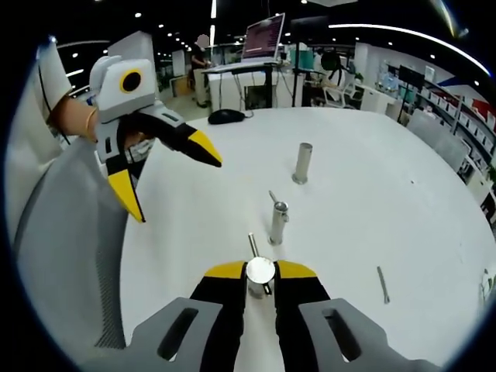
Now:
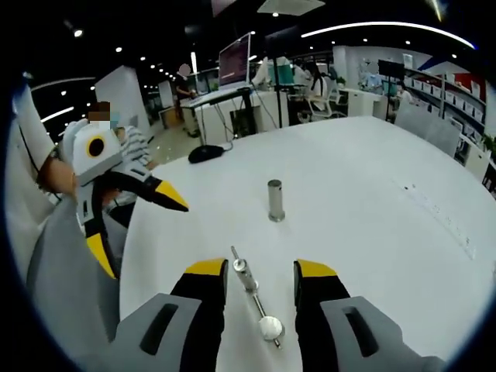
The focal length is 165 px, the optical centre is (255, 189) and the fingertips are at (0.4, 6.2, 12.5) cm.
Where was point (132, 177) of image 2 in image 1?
[164, 121]
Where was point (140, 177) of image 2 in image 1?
[172, 122]
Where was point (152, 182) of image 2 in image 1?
[185, 129]
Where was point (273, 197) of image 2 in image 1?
[302, 158]
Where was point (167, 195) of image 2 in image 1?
[200, 145]
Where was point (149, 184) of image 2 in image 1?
[181, 130]
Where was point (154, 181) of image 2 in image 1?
[188, 129]
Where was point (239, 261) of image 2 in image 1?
[278, 203]
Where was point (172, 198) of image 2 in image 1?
[206, 149]
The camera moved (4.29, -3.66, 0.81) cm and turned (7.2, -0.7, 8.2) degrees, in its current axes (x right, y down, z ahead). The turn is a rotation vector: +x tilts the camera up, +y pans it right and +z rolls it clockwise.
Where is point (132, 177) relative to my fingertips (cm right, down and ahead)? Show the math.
Match in image 1: (164, 121)
Lens distortion: too large to triangulate
Estimated depth ~ 17.0 cm
Right of the camera ~ -15.9 cm
Down from the camera ~ -1.6 cm
Offset = (right, down, depth) - fingertips = (-15.9, -1.6, 17.0) - (0.4, 6.2, 12.5) = (-16.3, -7.8, 4.5) cm
Between the fingers? no
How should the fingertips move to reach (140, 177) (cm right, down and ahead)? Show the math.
Match in image 1: (172, 122)
Lens distortion: too large to triangulate
Estimated depth ~ 17.5 cm
Right of the camera ~ -14.8 cm
Down from the camera ~ -1.6 cm
Offset = (right, down, depth) - fingertips = (-14.8, -1.6, 17.5) - (0.4, 6.2, 12.5) = (-15.2, -7.8, 5.0) cm
Between the fingers? no
